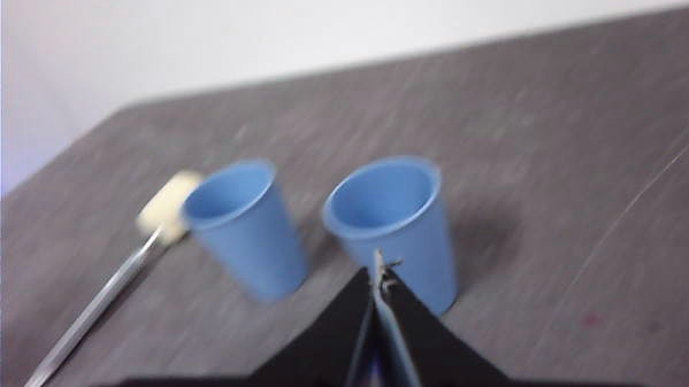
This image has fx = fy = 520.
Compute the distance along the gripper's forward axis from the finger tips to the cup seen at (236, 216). Close to 9.6 inches.
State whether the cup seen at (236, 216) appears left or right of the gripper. Left!
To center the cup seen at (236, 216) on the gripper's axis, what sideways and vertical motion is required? Go 4.2 inches left and 3.8 inches down.
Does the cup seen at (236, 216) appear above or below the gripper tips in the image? The cup seen at (236, 216) appears above the gripper tips in the image.
